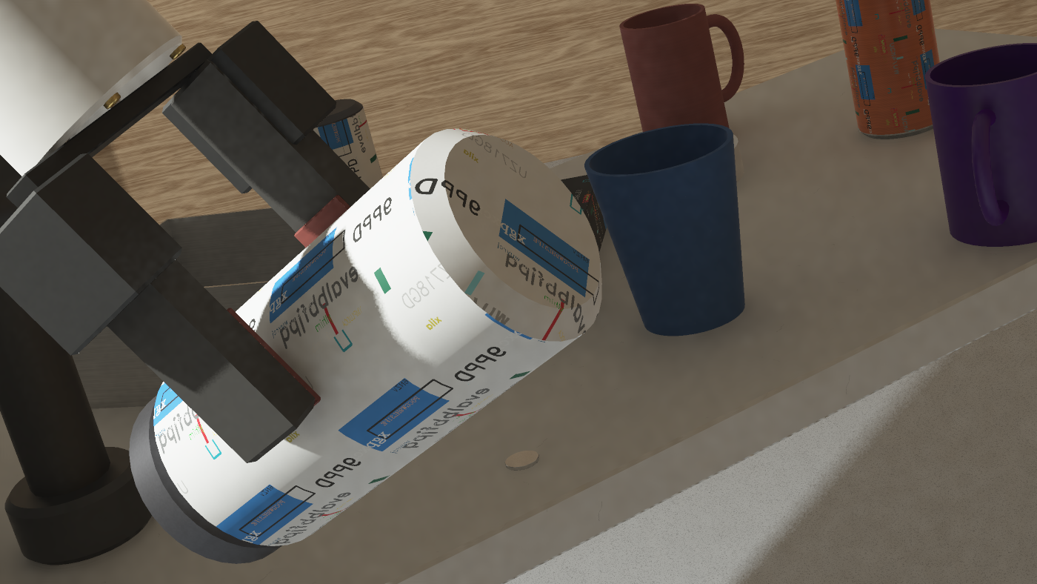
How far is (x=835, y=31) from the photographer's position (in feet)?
13.007

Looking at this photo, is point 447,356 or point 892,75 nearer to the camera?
point 447,356

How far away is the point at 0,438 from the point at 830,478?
144.1 centimetres

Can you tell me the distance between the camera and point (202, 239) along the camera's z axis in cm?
121.1

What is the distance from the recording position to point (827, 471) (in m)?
2.340

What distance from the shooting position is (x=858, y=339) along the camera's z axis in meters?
0.934

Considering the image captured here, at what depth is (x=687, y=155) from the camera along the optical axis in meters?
1.025

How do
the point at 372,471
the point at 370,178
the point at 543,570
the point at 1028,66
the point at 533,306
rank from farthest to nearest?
the point at 543,570 > the point at 370,178 > the point at 1028,66 > the point at 372,471 > the point at 533,306

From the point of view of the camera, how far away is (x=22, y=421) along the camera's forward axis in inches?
35.13

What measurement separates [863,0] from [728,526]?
3.866ft

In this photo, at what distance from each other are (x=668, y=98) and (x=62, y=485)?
0.603 m

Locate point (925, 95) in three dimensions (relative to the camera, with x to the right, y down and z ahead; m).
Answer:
(0.295, -0.143, 1.230)

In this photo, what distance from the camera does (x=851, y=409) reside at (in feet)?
8.195

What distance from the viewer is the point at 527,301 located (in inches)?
16.34

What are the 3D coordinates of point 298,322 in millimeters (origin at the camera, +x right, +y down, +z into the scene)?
(-57, 8, 441)

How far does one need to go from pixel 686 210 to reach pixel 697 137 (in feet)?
0.250

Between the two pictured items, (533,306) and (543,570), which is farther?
(543,570)
